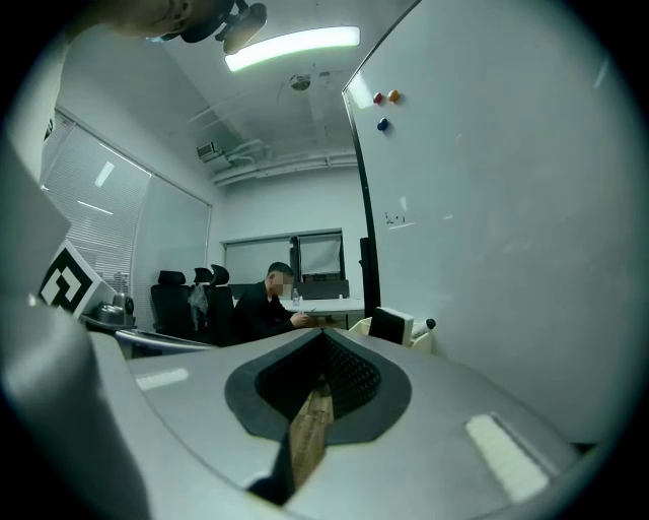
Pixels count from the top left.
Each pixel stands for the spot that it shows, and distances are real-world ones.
distance between the point at <274, 241> and the point at <234, 182> = 147 cm
distance between the point at <339, 190> and the point at <310, 168> = 58 cm
distance between the point at <248, 139> and the point at <195, 212> = 151 cm
sensor-to-point at <310, 168> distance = 225 cm
measured depth of the point at <339, 190> = 235 cm
